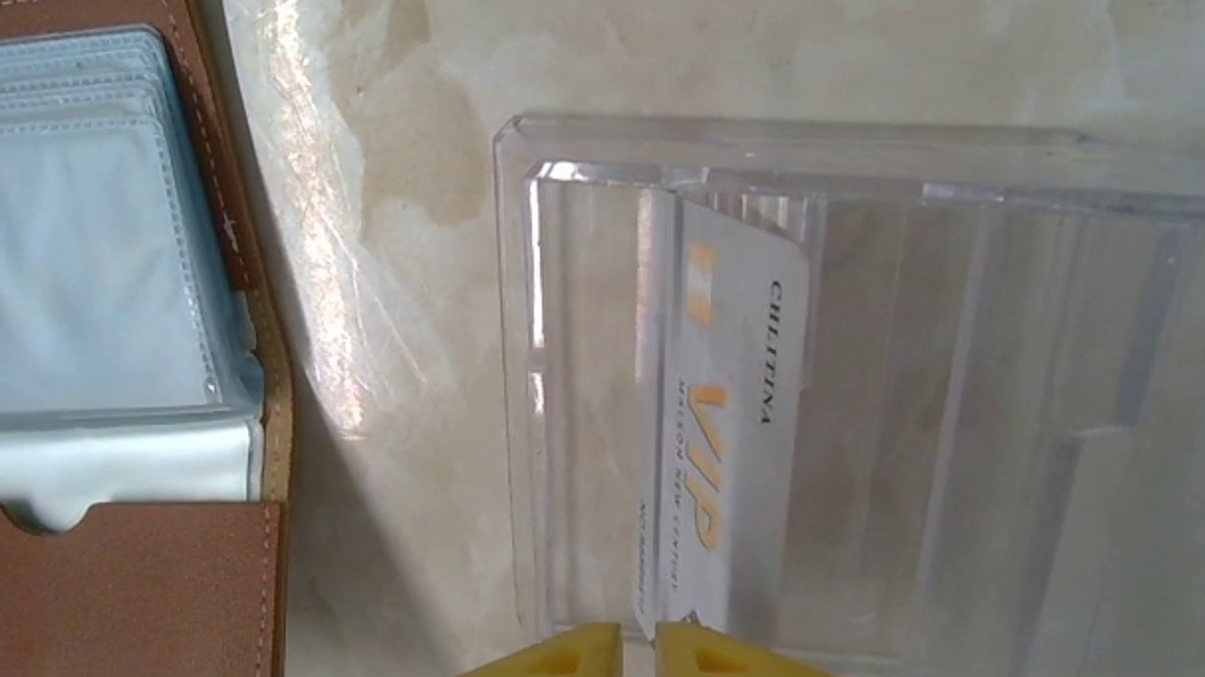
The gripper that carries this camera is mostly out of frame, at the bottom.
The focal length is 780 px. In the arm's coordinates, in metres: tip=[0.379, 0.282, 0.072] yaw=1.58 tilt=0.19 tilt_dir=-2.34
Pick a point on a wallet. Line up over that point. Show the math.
Wallet: at (139, 614)
Where the gripper would land: (664, 532)
Gap right in the picture ≈ -0.106 m
Gap up in the picture ≈ -0.032 m
Picture right, in the arm's axes = (cos(yaw), sin(yaw)) = (cos(1.58), sin(1.58)) = (-0.009, 1.000)
Picture up, in the arm's axes = (-sin(yaw), cos(yaw)) = (-1.000, -0.009)
Move = gap right × picture right + gap up × picture up = -0.106 × (-0.009, 1.000) + (-0.032) × (-1.000, -0.009) = (0.033, -0.106) m
New position = tip + move = (0.379, 0.282) + (0.033, -0.106) = (0.412, 0.176) m
Length of the move = √(0.033² + (-0.106)²) = 0.111 m
Lined up already (within 0.02 m)? 0.111 ≥ 0.02, so no
